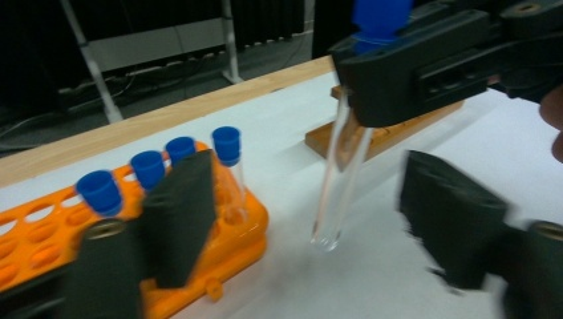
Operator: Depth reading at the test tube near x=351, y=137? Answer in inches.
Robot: 4.2 inches
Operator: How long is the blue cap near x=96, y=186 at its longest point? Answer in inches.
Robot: 0.9 inches
